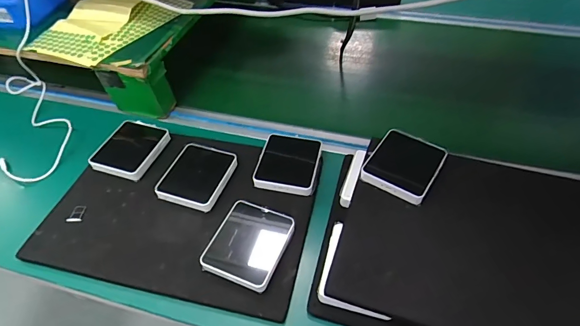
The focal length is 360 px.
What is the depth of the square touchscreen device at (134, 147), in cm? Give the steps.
Edge pixels: (88, 162), (169, 131)
True span ~ 13.4 cm
Span in the image = sqrt((169 - 88)**2 + (162 - 131)**2) = 87 px
Depth = focal length * true span / span in the image = 360 * 13.4 / 87 = 55.4 cm
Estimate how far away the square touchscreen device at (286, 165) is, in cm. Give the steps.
Edge pixels: (258, 159), (318, 169)
True span ~ 9.0 cm
Span in the image = sqrt((318 - 258)**2 + (169 - 159)**2) = 61 px
Depth = focal length * true span / span in the image = 360 * 9.0 / 61 = 53.1 cm
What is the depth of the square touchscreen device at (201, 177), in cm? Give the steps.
Edge pixels: (213, 147), (179, 204)
True span ~ 9.6 cm
Span in the image = sqrt((213 - 179)**2 + (204 - 147)**2) = 66 px
Depth = focal length * true span / span in the image = 360 * 9.6 / 66 = 52.4 cm
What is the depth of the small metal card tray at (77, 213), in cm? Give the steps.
Edge pixels: (84, 205), (71, 222)
True span ~ 2.9 cm
Span in the image = sqrt((84 - 71)**2 + (222 - 205)**2) = 21 px
Depth = focal length * true span / span in the image = 360 * 2.9 / 21 = 49.7 cm
